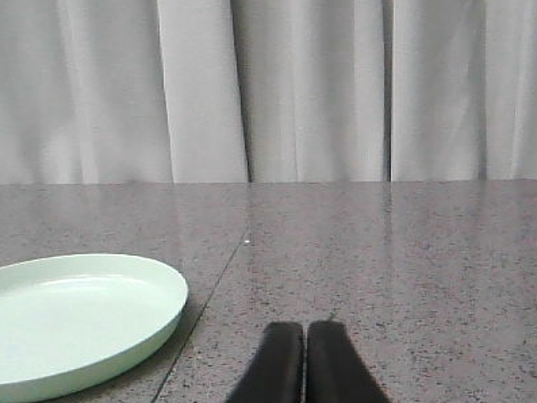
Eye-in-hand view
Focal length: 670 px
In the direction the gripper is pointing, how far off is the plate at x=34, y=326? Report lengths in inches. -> 11.6 in
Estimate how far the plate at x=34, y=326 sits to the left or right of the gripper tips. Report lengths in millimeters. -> 179 mm left
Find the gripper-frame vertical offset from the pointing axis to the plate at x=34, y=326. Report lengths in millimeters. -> 171 mm down
